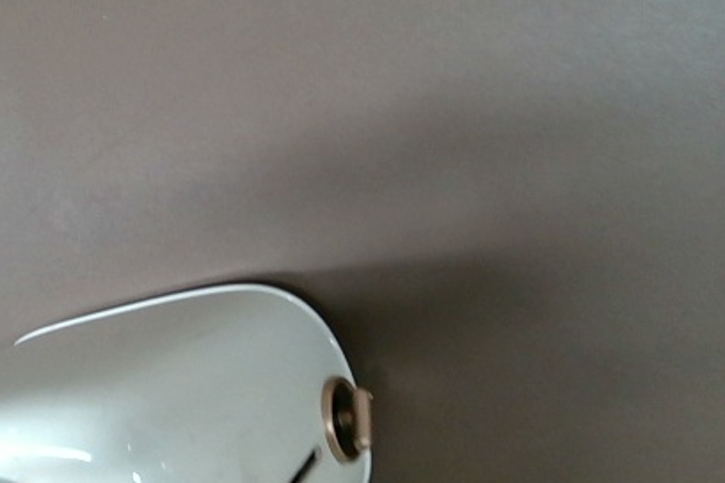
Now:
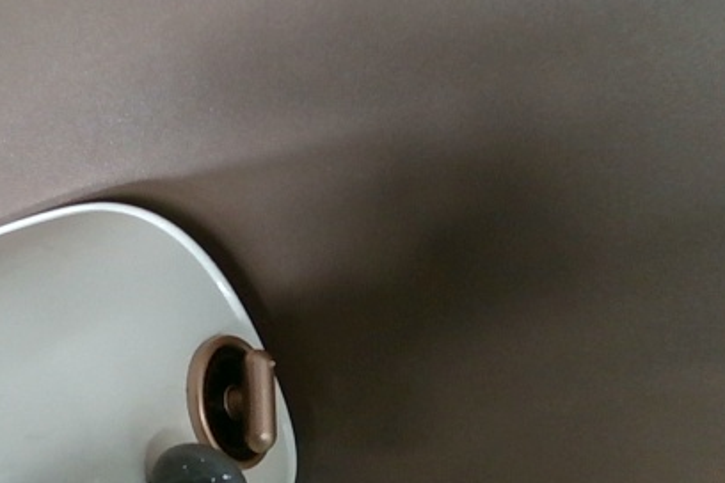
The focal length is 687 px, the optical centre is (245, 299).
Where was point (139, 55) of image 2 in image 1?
[291, 193]
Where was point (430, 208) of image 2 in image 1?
[475, 306]
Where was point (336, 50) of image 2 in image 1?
[424, 206]
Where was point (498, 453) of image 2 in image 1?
[508, 471]
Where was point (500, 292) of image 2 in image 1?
[515, 361]
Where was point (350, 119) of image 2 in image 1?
[428, 247]
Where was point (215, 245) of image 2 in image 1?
[325, 319]
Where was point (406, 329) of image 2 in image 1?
[452, 383]
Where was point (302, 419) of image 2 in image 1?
[372, 444]
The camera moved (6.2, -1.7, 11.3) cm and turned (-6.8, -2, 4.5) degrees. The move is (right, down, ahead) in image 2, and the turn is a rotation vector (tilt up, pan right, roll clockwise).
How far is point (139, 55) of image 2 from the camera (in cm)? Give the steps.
Same point in image 1: (291, 193)
Lens distortion: small
Without the rotation = (291, 193) rotated by (6.8, 2, -4.5) degrees = (305, 103)
Parallax in x = 305 − 139 = 166 px
Pixels from centre = 305 − 245 = 60 px
Depth = (focal length × move right − pixels from centre × move ahead) ÷ parallax = (687 × 6.2 − 60 × 11.3) ÷ 166 = (4259.4 − 678) ÷ 166 = 3581.4 ÷ 166 = 21.6 cm
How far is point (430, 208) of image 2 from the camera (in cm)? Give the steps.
Same point in image 1: (475, 306)
Lens distortion: small
Without the rotation = (475, 306) rotated by (6.8, 2, -4.5) degrees = (500, 204)
Parallax in x = 500 − 430 = 70 px
Pixels from centre = 500 − 245 = 255 px
Depth = (focal length × move right − pixels from centre × move ahead) ÷ parallax = (687 × 6.2 − 255 × 11.3) ÷ 70 = (4259.4 − 2881.5) ÷ 70 = 1377.9 ÷ 70 = 19.7 cm
